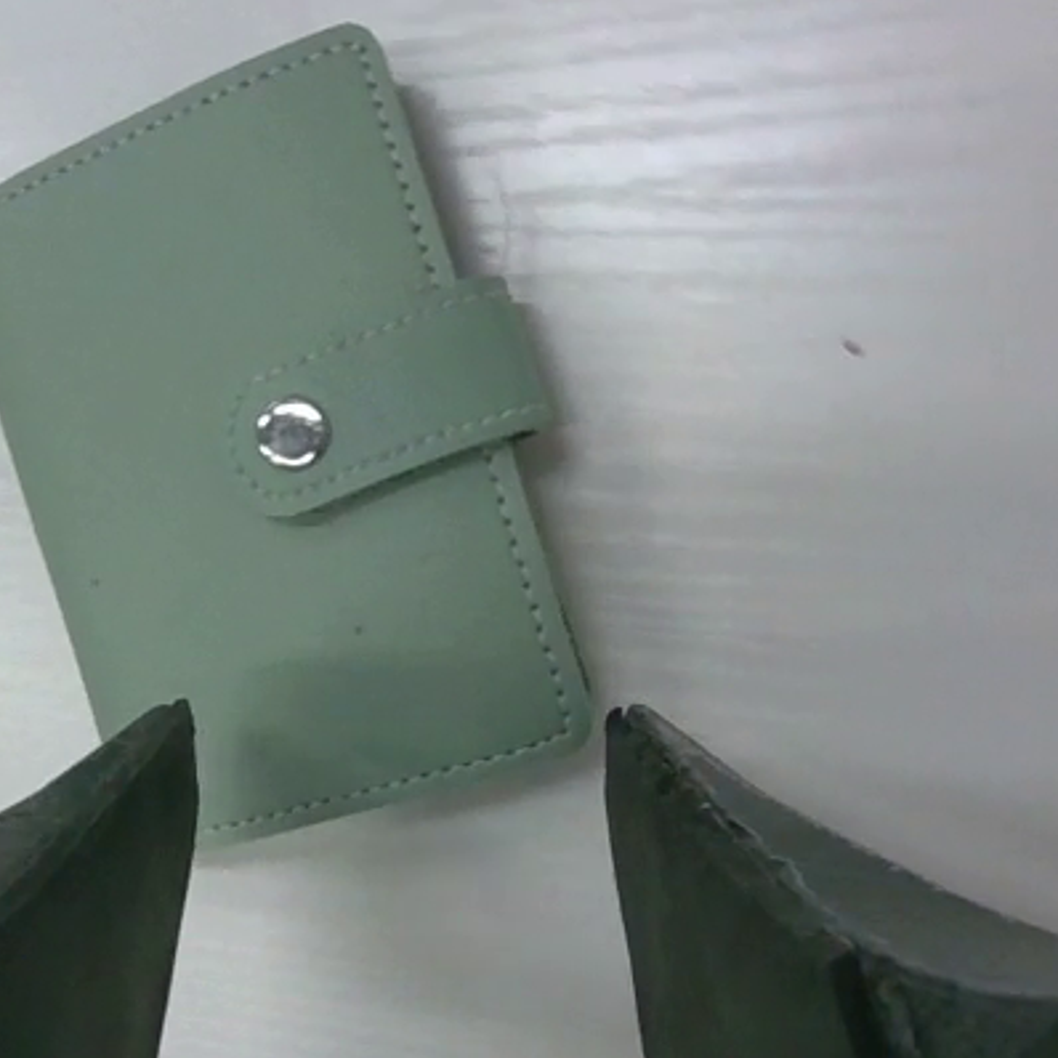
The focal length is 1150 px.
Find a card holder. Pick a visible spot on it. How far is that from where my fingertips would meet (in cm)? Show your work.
Where the fingertips would meet: at (396, 726), depth ~ 15.0 cm
Card holder: at (269, 394), depth ~ 15.7 cm
Ahead = object depth - fingertip depth = 15.7 - 15.0 = 0.7 cm
Right of the fingertips ~ -1.7 cm
Down from the fingertips ~ -4.4 cm
Straight-line distance = sqrt(ahead**2 + right**2 + down**2) = sqrt(0.7**2 + (-1.7)**2 + (-4.4)**2) = 4.8 cm
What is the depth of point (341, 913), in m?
0.180
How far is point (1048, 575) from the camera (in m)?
0.144
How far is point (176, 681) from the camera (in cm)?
16.8
